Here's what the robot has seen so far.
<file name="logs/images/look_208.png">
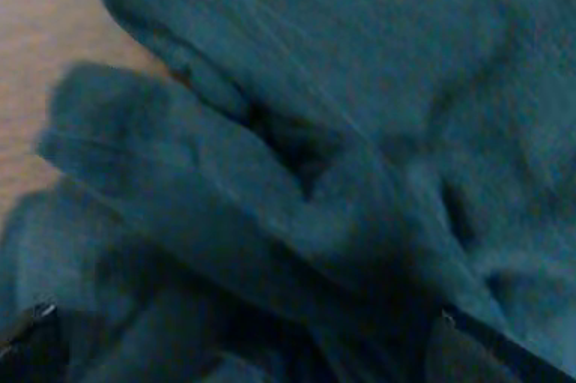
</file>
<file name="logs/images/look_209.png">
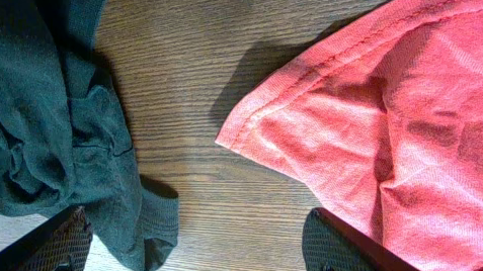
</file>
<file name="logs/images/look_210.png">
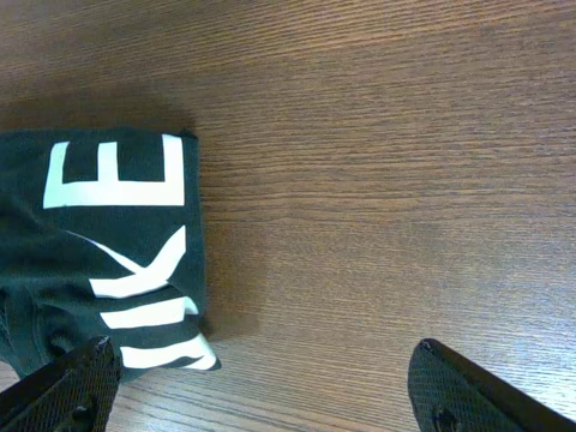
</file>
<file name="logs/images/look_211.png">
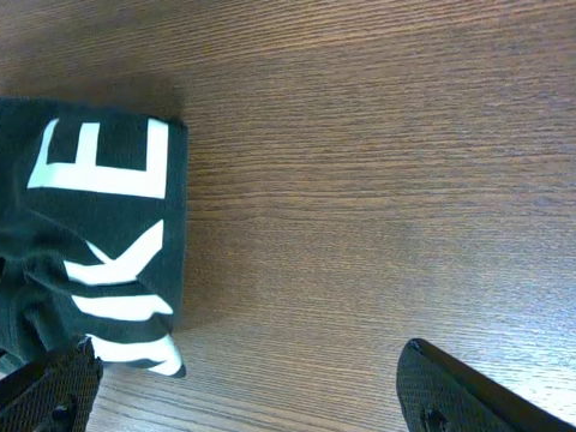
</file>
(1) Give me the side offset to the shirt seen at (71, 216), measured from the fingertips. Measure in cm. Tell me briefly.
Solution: Looks like 10.0 centimetres left.
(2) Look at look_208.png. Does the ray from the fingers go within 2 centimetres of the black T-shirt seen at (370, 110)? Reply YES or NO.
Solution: NO
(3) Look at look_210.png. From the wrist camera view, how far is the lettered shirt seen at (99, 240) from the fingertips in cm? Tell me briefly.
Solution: Around 15.7 centimetres, I'd say.
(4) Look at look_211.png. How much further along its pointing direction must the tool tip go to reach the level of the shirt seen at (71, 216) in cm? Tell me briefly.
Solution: 12.6 centimetres.
